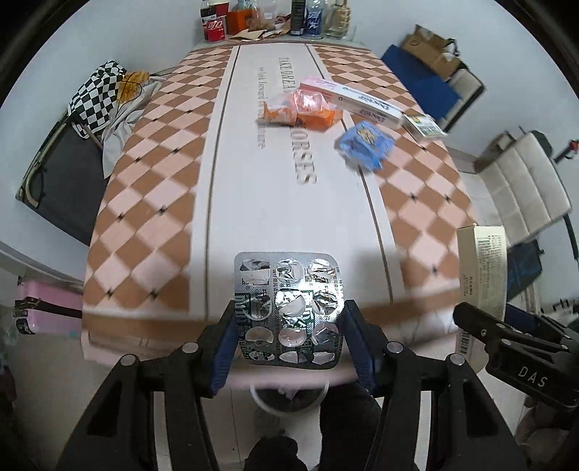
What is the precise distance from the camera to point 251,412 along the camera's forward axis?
73.6 cm

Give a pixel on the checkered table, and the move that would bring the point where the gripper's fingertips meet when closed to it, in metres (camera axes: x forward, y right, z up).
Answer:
(151, 203), offset (0.159, -0.210, 0.102)

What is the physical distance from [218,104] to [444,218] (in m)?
0.487

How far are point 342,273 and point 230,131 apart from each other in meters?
0.300

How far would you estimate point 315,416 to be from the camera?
709 mm

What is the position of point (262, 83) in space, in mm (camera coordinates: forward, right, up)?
(412, -62, 379)

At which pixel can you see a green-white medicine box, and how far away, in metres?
(425, 125), 0.365 metres

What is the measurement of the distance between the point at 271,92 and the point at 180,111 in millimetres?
202

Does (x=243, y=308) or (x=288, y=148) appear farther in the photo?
(x=288, y=148)

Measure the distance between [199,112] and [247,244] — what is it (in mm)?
314

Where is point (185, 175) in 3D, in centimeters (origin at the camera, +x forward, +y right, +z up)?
(30.9, -16.1, 11.1)

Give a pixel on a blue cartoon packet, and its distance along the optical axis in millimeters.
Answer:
(365,143), 313 millimeters

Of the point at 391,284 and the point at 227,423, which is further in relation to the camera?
the point at 227,423

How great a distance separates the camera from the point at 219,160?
0.321 m

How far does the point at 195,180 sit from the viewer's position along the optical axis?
1.004 ft

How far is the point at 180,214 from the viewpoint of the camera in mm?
285

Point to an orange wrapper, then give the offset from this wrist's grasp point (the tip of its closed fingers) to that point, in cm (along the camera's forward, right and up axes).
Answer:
(300, 113), offset (19.9, 2.0, 26.2)

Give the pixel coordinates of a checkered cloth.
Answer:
(97, 97)

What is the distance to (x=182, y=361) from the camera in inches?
2.56

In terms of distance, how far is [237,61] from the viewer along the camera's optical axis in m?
0.464

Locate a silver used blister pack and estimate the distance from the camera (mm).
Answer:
(288, 308), 117 mm

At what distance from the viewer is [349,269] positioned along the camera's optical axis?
27.1 cm

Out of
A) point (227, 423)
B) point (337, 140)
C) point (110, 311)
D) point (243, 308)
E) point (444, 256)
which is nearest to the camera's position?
point (243, 308)
